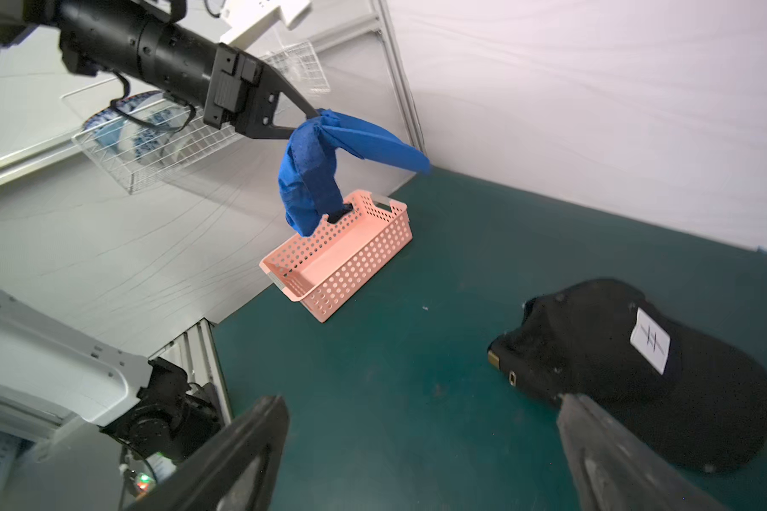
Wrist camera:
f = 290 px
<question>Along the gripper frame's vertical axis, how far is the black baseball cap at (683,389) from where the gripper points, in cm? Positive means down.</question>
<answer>18.4</answer>
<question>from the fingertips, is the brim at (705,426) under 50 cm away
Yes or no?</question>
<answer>Yes.</answer>
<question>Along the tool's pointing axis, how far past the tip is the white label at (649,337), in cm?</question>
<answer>19.0</answer>
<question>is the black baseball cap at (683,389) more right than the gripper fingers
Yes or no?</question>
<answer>Yes.</answer>
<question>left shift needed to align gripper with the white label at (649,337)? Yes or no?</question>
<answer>No.</answer>
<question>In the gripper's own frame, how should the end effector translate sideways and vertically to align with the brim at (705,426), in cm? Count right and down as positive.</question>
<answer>[29.5, 20.0]</answer>
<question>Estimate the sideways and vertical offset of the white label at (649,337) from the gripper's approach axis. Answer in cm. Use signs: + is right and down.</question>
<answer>[25.9, 14.4]</answer>
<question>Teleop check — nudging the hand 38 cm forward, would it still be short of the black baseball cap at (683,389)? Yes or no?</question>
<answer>No.</answer>
